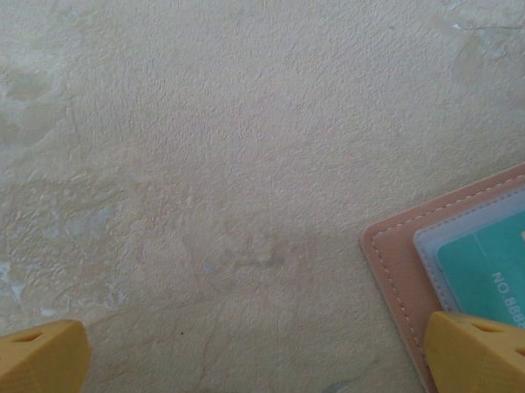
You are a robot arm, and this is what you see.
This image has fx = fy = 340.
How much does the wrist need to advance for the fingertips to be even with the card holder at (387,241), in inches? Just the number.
0.7
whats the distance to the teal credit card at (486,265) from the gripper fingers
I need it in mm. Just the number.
67
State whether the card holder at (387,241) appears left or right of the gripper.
right
